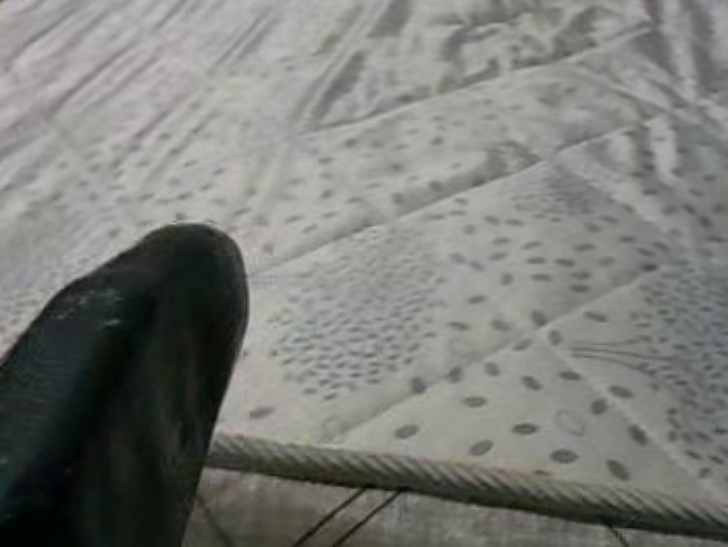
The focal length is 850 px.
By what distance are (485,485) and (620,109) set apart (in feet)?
0.92

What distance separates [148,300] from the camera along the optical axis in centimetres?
7.7

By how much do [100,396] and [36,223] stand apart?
382 mm

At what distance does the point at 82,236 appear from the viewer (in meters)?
0.41

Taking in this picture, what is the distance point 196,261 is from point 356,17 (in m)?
0.55

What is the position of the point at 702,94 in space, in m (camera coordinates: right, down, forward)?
(0.207, -0.109, 0.493)

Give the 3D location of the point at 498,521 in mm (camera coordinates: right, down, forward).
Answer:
(45, 82, 282)

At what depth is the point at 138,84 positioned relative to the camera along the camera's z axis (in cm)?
53.8

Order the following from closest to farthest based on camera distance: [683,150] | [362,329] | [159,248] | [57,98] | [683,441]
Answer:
1. [159,248]
2. [683,441]
3. [362,329]
4. [683,150]
5. [57,98]

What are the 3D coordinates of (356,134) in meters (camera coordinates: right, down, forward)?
(-0.004, -0.078, 0.474)

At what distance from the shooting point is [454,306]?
0.35 m

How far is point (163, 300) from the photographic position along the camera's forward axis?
80mm

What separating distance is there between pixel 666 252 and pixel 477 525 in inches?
6.42

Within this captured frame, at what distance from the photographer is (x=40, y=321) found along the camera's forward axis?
0.07 m

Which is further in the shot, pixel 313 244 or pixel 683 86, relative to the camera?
pixel 683 86

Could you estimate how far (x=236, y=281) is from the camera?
104mm

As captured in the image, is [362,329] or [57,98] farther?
[57,98]

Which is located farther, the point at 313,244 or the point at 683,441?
the point at 313,244

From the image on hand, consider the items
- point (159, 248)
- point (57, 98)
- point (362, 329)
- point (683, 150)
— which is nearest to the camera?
point (159, 248)

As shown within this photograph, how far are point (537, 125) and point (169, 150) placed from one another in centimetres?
20.5

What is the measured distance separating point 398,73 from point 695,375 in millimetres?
295

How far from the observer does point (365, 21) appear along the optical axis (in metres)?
0.60

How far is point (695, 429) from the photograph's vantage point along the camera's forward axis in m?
0.29
